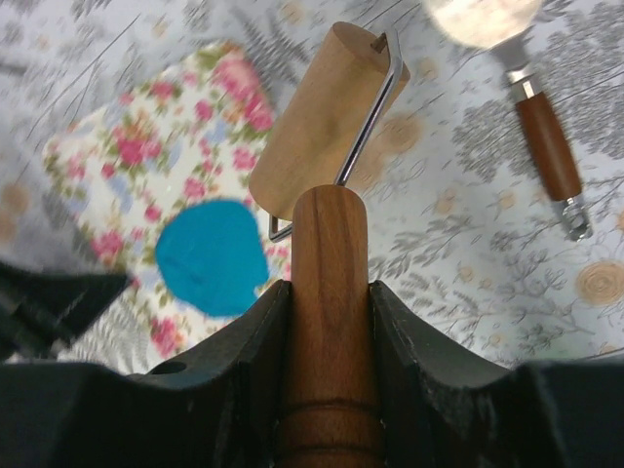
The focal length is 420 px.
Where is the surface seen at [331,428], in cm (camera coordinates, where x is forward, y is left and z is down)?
(9.9, -0.5, 4.6)

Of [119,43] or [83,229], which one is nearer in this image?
[119,43]

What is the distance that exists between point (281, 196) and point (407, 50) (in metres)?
0.17

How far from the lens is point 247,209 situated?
14.44 inches

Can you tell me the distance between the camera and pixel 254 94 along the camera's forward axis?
336 millimetres

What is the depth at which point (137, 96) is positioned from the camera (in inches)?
14.10

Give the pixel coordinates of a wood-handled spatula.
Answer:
(547, 147)

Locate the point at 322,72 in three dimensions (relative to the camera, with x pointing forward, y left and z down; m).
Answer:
(0.174, -0.004, -0.066)

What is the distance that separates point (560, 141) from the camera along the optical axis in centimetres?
28.0

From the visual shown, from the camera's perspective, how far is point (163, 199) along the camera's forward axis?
1.256ft

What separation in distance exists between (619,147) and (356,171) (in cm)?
19.3

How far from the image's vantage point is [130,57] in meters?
0.35

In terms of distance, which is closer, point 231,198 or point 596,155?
point 596,155

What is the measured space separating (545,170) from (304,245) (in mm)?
233

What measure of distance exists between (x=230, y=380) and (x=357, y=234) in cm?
7.9

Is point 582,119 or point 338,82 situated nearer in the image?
point 338,82

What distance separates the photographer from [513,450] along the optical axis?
0.04m

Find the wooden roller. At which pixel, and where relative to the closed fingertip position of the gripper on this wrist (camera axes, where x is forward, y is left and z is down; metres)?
(325, 117), offset (0.031, 0.001, -0.069)

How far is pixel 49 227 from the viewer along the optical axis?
0.43 m
